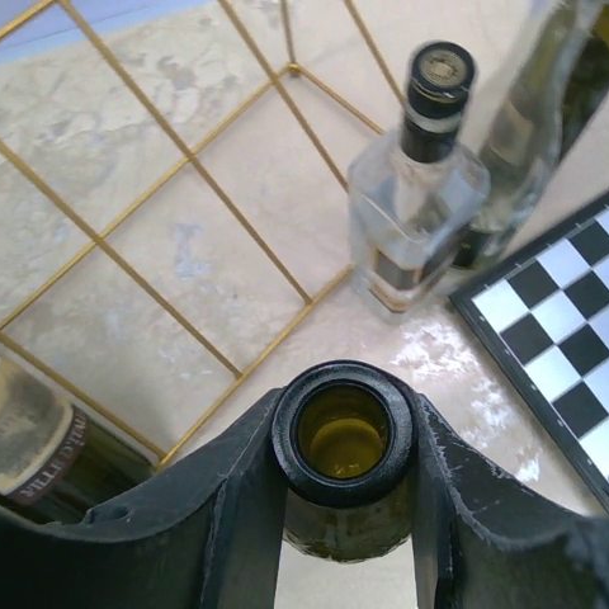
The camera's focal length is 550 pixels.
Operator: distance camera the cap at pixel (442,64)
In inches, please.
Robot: Looks like 8.9 in.
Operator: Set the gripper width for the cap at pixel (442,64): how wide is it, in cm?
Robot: I'd put it at 2.6 cm.
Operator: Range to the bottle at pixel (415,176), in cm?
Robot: Depth: 28.1 cm.
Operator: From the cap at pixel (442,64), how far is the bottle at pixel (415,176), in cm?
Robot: Best guess: 6.5 cm.
